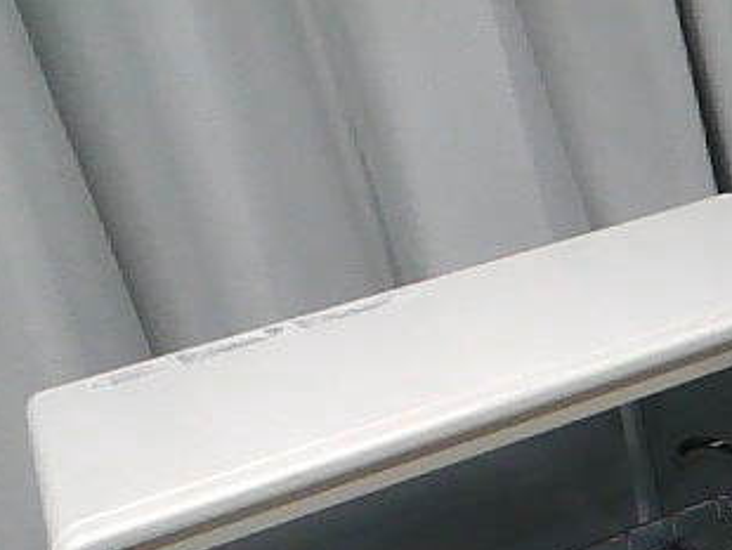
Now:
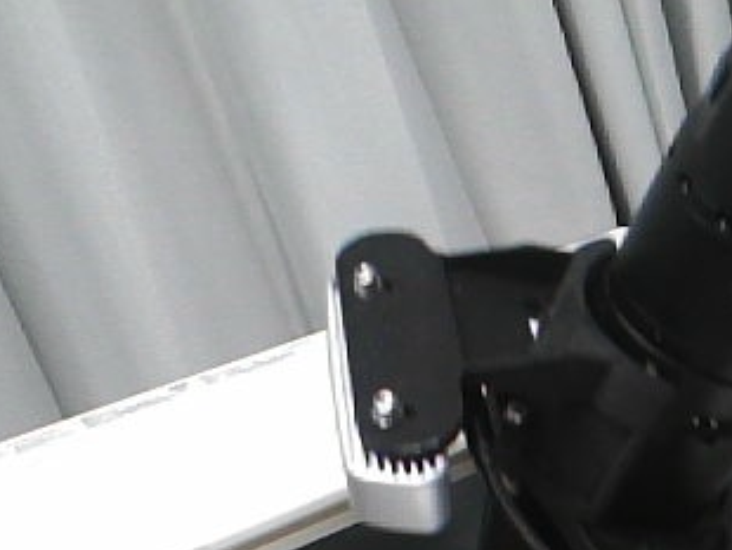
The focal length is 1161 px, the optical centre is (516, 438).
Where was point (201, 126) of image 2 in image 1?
[304, 76]
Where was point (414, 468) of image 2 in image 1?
moved
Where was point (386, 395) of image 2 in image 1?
moved
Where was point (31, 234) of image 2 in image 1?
[132, 177]
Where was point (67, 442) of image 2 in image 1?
[161, 376]
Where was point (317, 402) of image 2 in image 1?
[412, 345]
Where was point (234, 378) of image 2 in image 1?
[328, 322]
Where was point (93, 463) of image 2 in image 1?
[186, 395]
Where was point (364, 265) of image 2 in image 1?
moved
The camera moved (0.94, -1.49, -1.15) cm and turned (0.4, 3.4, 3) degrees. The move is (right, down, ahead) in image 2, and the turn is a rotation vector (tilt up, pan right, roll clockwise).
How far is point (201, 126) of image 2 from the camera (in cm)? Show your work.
Same point in image 1: (304, 76)
Lens distortion: small
Without the rotation = (304, 76) rotated by (-0.4, -3.4, -3) degrees = (214, 94)
Disparity in y = 94 - 126 = -32 px
Pixels from centre = 94 - 438 = -344 px
Depth = (focal length · move down - pixels from centre · move ahead) / disparity = (1161 · (-1.49) - (-344) · (-1.15)) / (-32) = (-1729.89 - 395.6) / (-32) = -2125.49 / (-32) = 66.4 cm
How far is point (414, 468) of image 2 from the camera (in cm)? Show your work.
Same point in image 1: it moved, so can't triangulate
Estimated depth ≈ 26.5 cm
